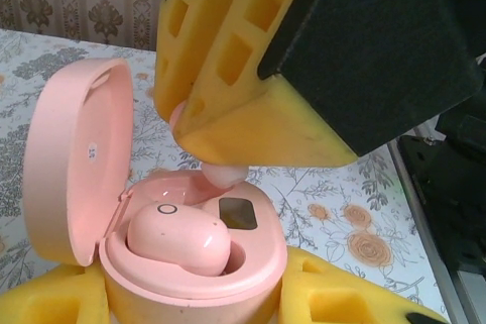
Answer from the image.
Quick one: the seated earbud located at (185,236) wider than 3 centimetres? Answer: No.
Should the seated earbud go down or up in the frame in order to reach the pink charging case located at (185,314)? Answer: down
